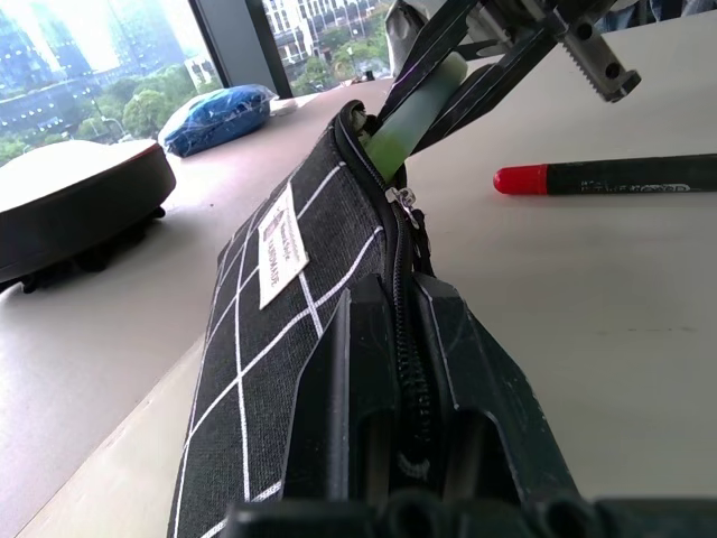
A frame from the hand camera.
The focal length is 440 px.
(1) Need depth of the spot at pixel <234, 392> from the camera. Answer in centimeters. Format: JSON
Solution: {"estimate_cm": 13.8}
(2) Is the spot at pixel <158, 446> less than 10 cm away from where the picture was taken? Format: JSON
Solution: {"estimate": false}
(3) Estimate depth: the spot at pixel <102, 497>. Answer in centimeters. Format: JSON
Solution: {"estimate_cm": 17.8}
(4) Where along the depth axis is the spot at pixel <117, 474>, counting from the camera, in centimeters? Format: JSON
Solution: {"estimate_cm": 18.5}
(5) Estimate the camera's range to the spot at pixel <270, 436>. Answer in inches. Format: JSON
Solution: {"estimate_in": 4.5}
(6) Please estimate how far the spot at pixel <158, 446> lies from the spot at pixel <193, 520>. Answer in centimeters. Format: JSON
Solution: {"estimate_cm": 8.4}
